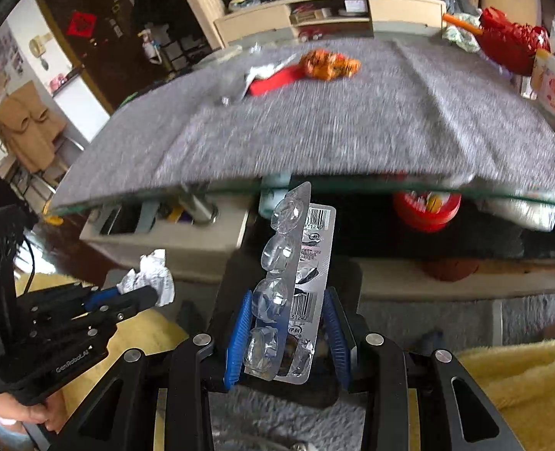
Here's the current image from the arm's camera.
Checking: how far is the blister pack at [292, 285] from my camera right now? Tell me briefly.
Roughly 123 mm from the viewpoint.
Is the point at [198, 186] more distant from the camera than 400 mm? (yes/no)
No.
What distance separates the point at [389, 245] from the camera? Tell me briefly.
307 mm, roughly.
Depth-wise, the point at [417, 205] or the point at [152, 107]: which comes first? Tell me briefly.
Closer: the point at [417, 205]
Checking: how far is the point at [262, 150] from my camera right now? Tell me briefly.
The camera is 210 mm from the point at [262, 150].
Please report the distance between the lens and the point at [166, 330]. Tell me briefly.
About 378 mm.
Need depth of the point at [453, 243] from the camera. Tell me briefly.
It's 278 mm away.
